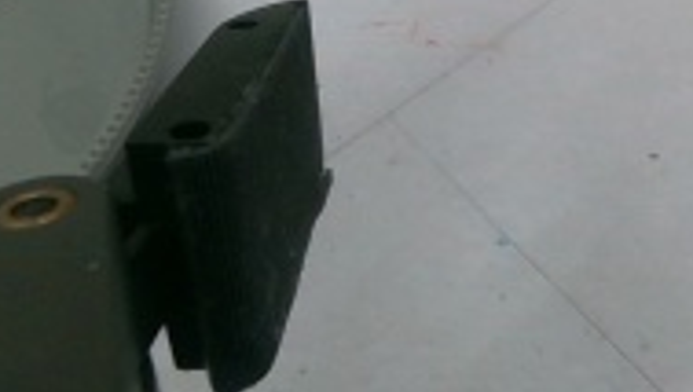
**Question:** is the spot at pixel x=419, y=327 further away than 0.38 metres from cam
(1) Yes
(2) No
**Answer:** (2) No

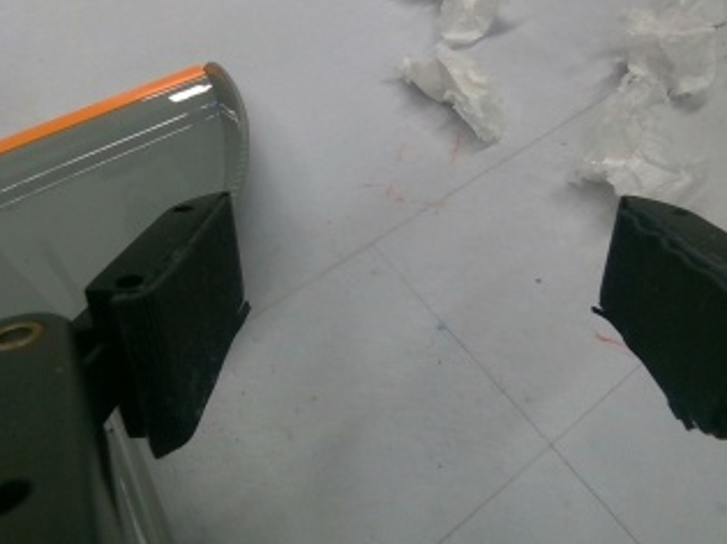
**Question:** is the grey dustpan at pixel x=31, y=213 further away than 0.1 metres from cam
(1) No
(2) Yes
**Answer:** (2) Yes

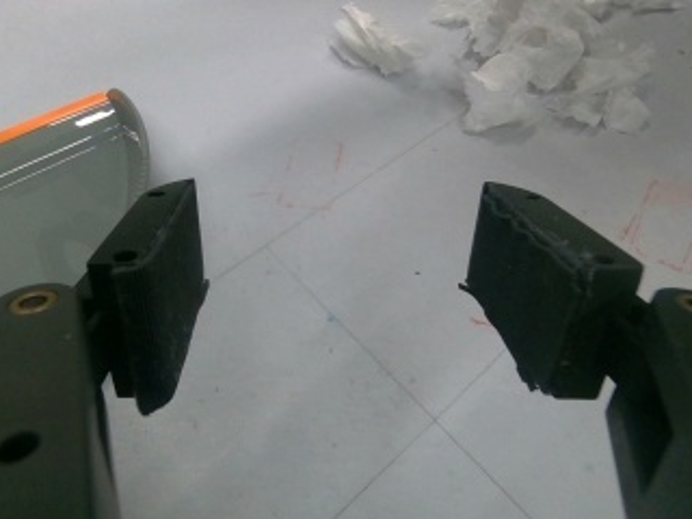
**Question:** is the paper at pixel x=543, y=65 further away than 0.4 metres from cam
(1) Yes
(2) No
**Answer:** (2) No

